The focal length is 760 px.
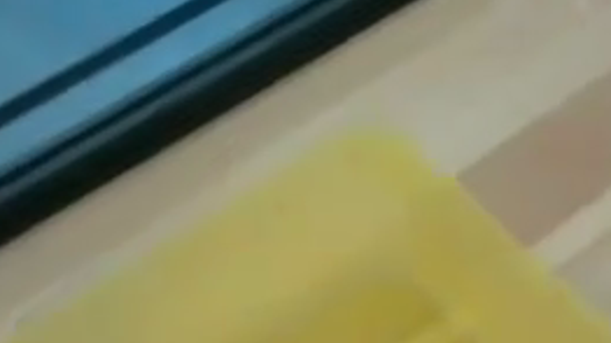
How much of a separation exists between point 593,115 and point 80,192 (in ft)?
0.718

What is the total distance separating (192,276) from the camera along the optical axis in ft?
0.972

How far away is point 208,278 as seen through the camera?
294 mm

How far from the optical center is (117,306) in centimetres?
29.5

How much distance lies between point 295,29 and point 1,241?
0.508ft

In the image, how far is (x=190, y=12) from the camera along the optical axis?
1871 mm

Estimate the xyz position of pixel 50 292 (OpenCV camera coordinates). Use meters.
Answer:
(-0.097, 0.048, 0.308)

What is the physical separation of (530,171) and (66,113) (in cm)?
154.3

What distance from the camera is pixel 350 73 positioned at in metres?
0.356

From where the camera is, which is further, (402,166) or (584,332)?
(402,166)

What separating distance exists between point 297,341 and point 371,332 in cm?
2.7

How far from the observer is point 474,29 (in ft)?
1.181

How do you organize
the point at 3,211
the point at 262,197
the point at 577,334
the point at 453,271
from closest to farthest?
the point at 577,334, the point at 453,271, the point at 262,197, the point at 3,211

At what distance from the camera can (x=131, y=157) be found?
1.122ft

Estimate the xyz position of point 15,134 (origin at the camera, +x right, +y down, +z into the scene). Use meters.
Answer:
(-0.594, -0.070, 1.710)

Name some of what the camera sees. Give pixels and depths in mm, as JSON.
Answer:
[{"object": "yellow tray", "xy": [236, 334], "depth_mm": 275}]

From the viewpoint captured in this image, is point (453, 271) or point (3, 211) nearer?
point (453, 271)

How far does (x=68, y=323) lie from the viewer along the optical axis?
295 mm
